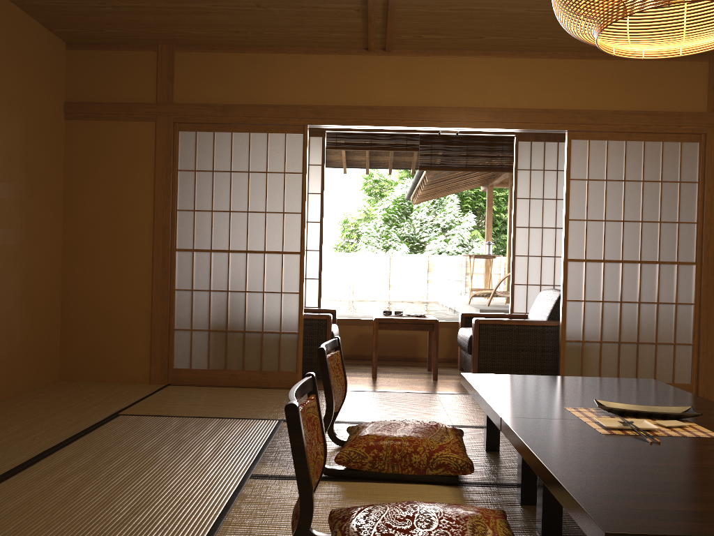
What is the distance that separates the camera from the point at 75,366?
4.59m

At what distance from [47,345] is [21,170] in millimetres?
1239

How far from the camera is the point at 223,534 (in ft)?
6.63

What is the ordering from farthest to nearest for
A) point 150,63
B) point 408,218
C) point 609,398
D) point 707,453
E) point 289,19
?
point 408,218 > point 150,63 > point 289,19 > point 609,398 > point 707,453

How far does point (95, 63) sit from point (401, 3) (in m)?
2.35

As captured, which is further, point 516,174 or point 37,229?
point 516,174

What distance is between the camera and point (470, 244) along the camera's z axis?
59.0ft

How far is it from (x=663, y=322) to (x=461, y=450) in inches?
244

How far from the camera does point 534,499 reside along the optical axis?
2.34 m

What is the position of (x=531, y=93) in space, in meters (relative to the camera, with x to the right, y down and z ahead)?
(1.27, -1.36, 4.49)

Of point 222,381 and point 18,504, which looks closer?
point 18,504

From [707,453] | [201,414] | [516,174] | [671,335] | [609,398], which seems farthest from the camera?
[671,335]

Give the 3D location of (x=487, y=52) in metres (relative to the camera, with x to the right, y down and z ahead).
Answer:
(0.94, -1.65, 4.49)

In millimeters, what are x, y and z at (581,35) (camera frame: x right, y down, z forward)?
(858, -932, 2359)

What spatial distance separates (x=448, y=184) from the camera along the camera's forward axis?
9.53 meters

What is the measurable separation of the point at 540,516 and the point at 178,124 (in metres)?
3.72

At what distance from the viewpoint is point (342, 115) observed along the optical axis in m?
4.51

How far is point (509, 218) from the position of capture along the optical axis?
8961 mm

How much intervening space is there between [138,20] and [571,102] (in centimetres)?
306

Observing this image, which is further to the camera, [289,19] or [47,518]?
[289,19]

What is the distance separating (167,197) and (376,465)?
2.83 m

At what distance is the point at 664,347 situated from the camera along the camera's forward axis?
7326mm

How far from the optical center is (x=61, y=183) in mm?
4555
